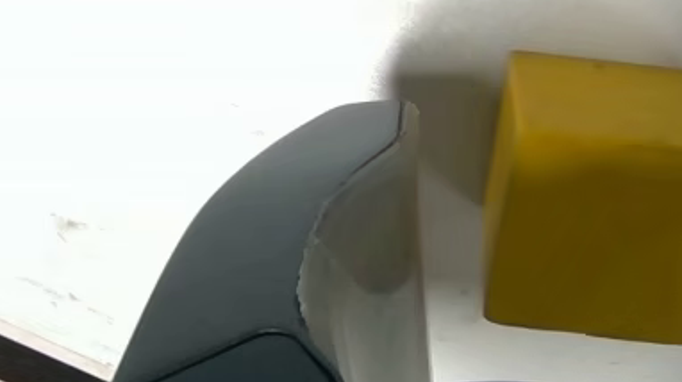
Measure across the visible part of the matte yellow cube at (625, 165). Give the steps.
Actual size ≈ 5.5 cm
Edge pixels: (603, 336), (638, 65)
Size in pixels = √((638 − 603)² + (336 − 65)²) = 273 px
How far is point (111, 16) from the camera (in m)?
0.15
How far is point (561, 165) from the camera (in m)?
0.11
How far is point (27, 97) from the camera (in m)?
0.16
